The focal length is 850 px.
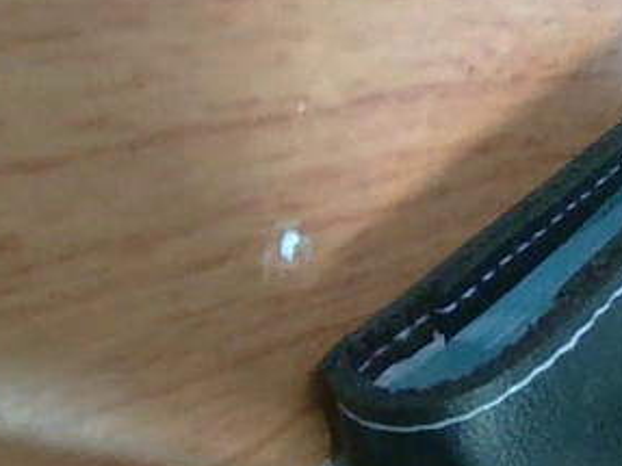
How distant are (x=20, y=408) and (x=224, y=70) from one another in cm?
2.7

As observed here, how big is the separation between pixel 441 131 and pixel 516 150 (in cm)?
1.4

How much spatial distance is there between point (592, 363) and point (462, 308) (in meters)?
0.014

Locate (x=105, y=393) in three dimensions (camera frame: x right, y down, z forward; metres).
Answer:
(-0.015, 0.012, 0.064)

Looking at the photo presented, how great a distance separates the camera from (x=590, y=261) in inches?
3.31

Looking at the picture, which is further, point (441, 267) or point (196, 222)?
point (441, 267)

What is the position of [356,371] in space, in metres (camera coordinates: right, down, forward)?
(0.004, 0.013, 0.077)

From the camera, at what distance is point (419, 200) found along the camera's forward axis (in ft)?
0.267

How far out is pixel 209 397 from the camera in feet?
0.234

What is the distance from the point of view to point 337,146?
7.2 centimetres

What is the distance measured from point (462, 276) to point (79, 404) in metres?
0.039

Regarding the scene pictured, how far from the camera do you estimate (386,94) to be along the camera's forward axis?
74mm

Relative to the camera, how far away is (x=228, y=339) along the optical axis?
0.232ft

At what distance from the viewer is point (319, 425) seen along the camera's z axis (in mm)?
82

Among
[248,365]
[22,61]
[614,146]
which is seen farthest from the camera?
[614,146]

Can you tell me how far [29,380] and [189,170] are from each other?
0.018m

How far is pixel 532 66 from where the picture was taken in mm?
87

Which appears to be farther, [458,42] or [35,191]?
[458,42]

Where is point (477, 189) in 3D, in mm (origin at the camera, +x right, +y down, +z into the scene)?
(17, -4, 87)

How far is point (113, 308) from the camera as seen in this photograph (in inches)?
2.45

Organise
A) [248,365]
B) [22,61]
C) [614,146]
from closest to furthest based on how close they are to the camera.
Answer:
1. [22,61]
2. [248,365]
3. [614,146]
